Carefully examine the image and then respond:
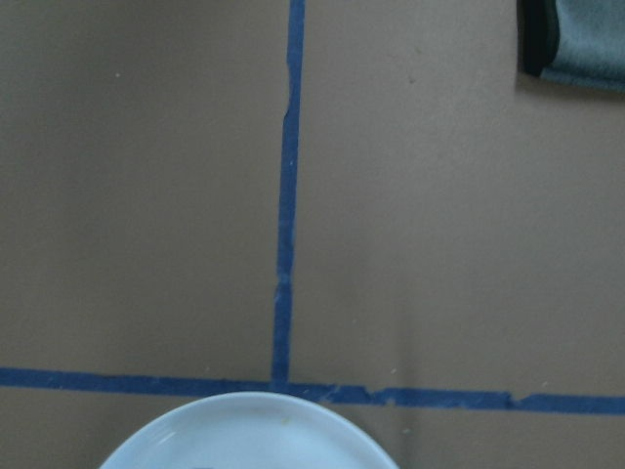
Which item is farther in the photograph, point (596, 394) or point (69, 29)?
point (69, 29)

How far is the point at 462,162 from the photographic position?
270 mm

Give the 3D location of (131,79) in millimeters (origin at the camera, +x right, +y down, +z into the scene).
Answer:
(-114, -96, 281)

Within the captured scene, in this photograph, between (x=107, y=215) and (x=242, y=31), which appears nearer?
(x=107, y=215)

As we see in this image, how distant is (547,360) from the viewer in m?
0.249

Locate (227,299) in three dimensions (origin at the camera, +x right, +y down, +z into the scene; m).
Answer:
(-0.049, 0.038, 0.256)

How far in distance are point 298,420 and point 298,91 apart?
0.190 metres

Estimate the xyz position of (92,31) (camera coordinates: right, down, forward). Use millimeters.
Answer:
(-141, -128, 287)

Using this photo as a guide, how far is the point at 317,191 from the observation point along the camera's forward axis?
0.267 m

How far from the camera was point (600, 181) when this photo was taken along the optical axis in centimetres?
26.8

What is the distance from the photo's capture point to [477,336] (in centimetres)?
25.2

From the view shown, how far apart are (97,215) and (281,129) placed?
12.0 cm

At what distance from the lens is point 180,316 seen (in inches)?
10.03

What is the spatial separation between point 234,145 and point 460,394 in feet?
0.630

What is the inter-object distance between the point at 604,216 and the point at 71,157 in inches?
12.52

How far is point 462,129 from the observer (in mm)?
274

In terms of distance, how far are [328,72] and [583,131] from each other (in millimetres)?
159

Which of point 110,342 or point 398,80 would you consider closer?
point 110,342

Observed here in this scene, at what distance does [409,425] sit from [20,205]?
0.256 m

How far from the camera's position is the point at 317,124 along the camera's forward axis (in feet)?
0.902

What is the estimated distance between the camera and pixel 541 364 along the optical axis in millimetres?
249
